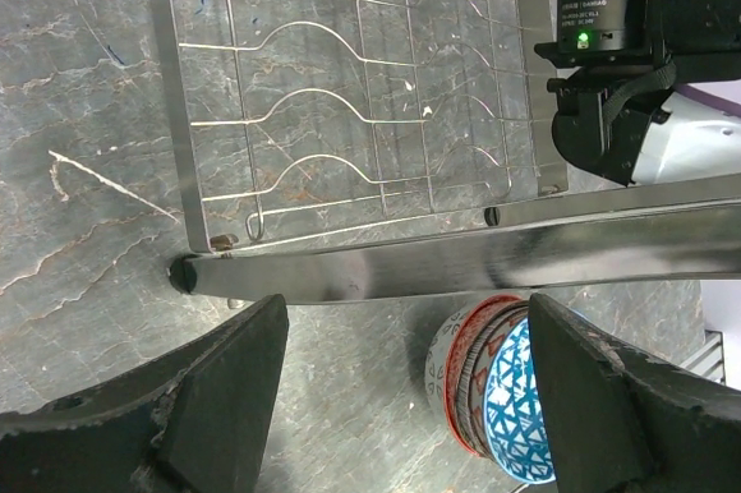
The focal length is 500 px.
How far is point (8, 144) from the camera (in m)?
0.234
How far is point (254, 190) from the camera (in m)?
0.310
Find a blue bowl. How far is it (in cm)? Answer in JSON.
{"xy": [520, 399], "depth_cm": 30.6}
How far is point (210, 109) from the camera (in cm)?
29.3
